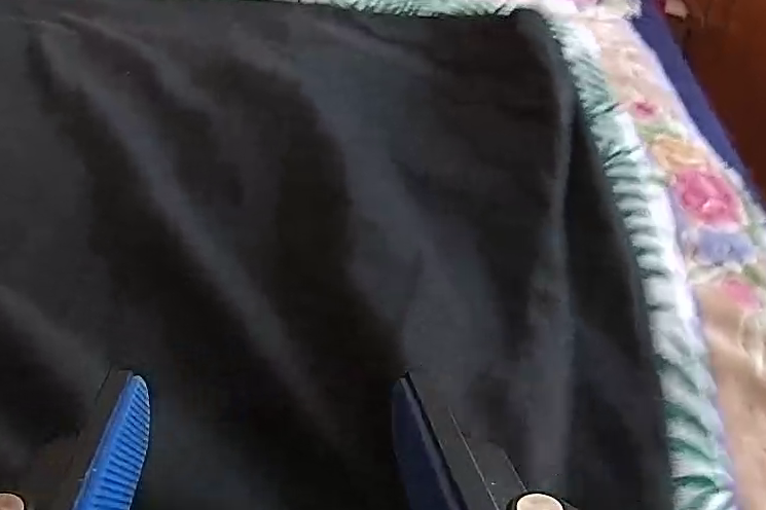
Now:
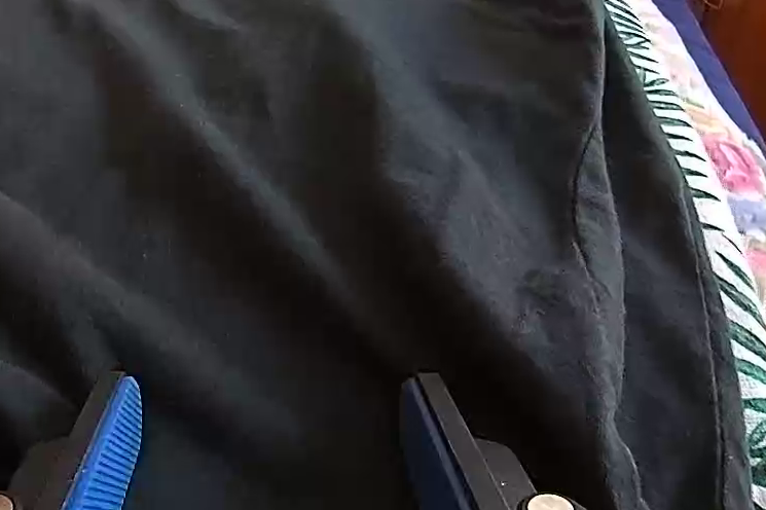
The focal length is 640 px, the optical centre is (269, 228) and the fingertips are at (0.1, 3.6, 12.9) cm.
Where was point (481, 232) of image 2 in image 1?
[439, 328]
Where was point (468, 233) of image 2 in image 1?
[427, 329]
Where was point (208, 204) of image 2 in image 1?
[192, 296]
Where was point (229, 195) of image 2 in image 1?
[211, 287]
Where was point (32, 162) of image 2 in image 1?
[22, 249]
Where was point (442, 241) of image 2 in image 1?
[403, 334]
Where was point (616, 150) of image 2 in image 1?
[574, 230]
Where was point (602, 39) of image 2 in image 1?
[564, 117]
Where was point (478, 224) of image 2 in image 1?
[437, 319]
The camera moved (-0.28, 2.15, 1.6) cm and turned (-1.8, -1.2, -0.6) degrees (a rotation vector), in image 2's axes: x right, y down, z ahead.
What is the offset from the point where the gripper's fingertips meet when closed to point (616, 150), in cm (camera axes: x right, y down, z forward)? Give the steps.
Same point in image 1: (574, 230)
Lens distortion: too large to triangulate
Depth ≈ 17.6 cm
Right of the camera ≈ 10.7 cm
Down from the camera ≈ -2.4 cm
From the fingertips = (right, down, depth) - fingertips = (10.7, -2.4, 17.6) - (0.1, 3.6, 12.9) = (10.6, -6.0, 4.7) cm
Between the fingers? no
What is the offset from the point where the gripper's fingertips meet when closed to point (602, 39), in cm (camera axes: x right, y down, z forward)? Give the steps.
Same point in image 1: (564, 117)
Lens distortion: too large to triangulate
Depth ≈ 20.8 cm
Right of the camera ≈ 12.4 cm
Down from the camera ≈ -7.1 cm
From the fingertips = (right, down, depth) - fingertips = (12.4, -7.1, 20.8) - (0.1, 3.6, 12.9) = (12.3, -10.7, 7.9) cm
Between the fingers? no
